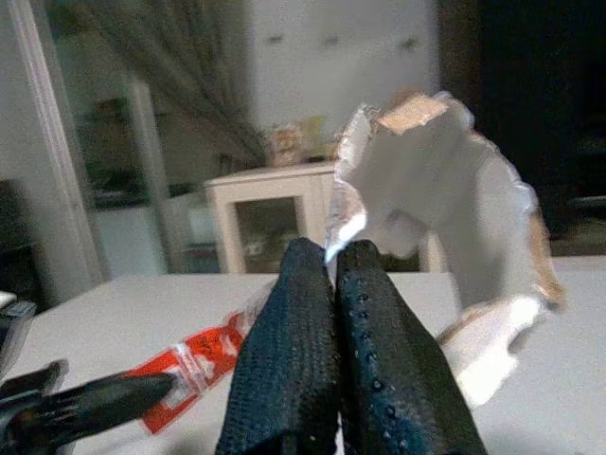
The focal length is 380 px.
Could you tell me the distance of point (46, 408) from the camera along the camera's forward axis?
23.8 centimetres

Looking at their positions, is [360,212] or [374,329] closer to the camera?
[374,329]

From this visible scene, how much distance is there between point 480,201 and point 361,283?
7.7 cm

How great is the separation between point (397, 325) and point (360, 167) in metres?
0.057

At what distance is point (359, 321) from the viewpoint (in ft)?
0.213

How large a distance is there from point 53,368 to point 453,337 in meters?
0.286

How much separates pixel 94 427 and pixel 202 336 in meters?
0.086

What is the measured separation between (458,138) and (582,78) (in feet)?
3.296

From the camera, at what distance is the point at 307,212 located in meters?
1.145

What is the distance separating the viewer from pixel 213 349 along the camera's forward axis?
0.292m

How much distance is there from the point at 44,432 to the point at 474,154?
0.936 ft

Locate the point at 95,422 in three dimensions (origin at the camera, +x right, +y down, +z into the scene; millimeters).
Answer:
(-136, 130, 249)

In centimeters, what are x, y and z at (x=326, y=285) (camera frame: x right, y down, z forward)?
(0.4, 1.2, 7.5)

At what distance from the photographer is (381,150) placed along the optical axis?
12.0cm

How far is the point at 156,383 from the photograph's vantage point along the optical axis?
0.877 ft

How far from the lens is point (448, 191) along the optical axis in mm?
142

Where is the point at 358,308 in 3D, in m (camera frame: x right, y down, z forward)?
(0.009, 0.015, 0.068)

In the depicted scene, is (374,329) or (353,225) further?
(353,225)

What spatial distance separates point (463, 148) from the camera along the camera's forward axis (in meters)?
0.129

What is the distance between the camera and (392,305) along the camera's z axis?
6.9 cm
